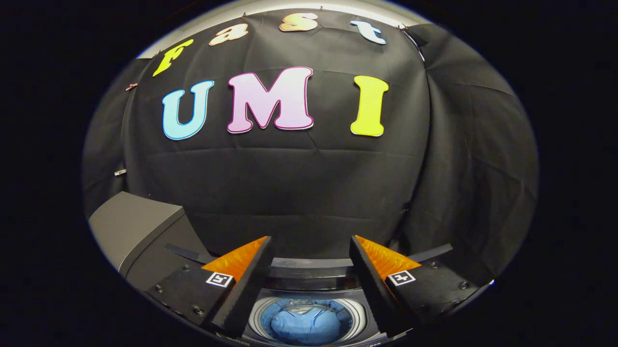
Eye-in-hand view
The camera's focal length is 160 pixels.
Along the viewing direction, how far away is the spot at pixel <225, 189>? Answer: 22 inches
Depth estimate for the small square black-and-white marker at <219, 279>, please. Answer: 2 inches
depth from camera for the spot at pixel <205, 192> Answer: 22 inches
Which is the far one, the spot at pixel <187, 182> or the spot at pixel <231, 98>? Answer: the spot at pixel <187, 182>
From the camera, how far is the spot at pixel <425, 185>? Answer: 24 inches
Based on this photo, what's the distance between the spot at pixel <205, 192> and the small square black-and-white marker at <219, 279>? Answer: 25 inches
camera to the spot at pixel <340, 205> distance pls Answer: 24 inches
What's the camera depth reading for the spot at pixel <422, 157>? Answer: 23 inches
